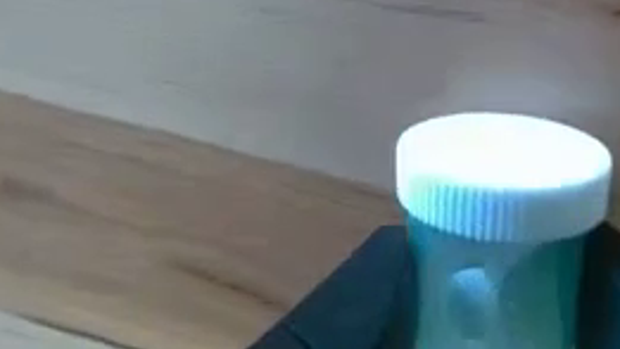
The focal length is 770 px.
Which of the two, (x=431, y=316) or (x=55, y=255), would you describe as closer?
(x=431, y=316)

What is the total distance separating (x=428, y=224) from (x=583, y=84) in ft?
0.095

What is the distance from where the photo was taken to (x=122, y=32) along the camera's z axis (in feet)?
0.400

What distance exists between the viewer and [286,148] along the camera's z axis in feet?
0.386

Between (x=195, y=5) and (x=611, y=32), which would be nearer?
(x=611, y=32)

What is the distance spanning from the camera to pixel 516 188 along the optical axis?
8.4cm

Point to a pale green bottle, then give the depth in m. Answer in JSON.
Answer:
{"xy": [483, 316], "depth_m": 0.091}

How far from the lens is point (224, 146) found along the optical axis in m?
0.121

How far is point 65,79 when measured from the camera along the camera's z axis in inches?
5.07

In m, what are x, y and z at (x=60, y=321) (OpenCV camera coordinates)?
(-0.044, 0.026, 0.147)

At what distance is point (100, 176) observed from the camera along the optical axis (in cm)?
13.3

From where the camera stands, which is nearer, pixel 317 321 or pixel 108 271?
pixel 317 321

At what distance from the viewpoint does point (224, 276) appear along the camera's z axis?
0.130 meters

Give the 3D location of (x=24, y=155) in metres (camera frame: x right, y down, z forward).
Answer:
(-0.047, -0.004, 0.137)

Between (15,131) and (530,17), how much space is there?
0.088 meters

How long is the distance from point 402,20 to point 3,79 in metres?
0.069

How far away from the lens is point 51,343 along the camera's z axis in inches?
5.89

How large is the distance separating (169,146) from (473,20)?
5.3 centimetres
